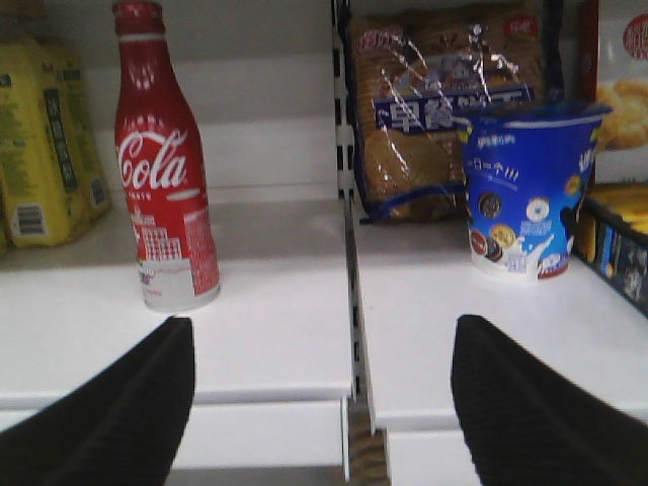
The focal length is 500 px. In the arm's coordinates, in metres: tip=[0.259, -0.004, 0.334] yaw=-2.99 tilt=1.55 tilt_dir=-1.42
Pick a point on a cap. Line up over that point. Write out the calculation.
Cap: pixel (136, 17)
Where the gripper would land: below the image
Offset right in the image ≈ -0.098 m
Offset up in the image ≈ 0.210 m
Image right, in the arm's axes = (cos(yaw), sin(yaw)) = (cos(-2.99), sin(-2.99)) = (-0.989, -0.151)
Image up, in the arm's axes = (-sin(yaw), cos(yaw)) = (0.151, -0.989)
Move = offset right * image right + offset up * image up = -0.098 * (-0.989, -0.151) + 0.210 * (0.151, -0.989) = (0.129, -0.193) m
New position = tip + move = (0.259, -0.004) + (0.129, -0.193) = (0.388, -0.197) m
Distance to move = sqrt(0.129^2 + (-0.193)^2) = 0.232 m
Lined up already (within 0.02 m)? 0.232 >= 0.02, so no
